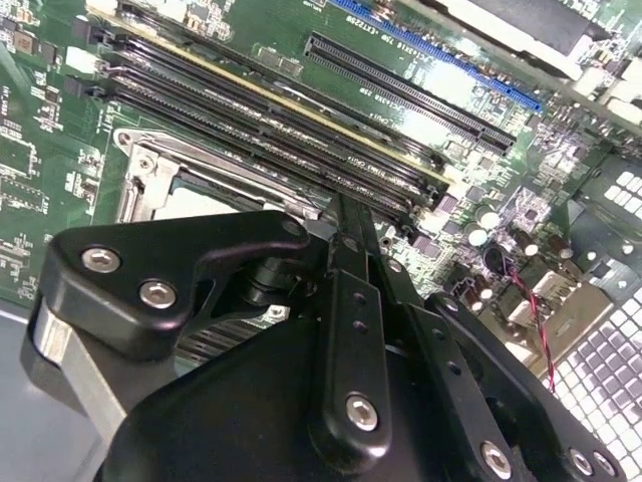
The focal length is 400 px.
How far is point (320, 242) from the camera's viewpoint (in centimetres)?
12.0

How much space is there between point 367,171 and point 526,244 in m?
0.08

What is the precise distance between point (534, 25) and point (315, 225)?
79mm

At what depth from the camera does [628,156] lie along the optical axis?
15.6 centimetres

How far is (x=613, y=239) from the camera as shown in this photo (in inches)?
6.54

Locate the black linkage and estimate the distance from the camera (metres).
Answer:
(347, 331), 0.079 metres

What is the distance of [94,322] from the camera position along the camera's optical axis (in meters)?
0.07

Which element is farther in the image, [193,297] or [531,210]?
[531,210]

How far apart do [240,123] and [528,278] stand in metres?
0.15

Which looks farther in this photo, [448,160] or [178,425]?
[448,160]

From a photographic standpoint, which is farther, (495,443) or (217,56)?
(217,56)

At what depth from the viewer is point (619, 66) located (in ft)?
0.49

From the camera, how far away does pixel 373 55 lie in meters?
0.15

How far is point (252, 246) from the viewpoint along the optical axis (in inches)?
3.80

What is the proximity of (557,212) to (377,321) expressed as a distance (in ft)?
0.45

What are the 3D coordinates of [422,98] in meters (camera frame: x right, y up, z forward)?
(0.039, 0.053, 0.150)

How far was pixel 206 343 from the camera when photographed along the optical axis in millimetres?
221

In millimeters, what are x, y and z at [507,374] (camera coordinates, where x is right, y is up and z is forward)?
(46, -33, 97)
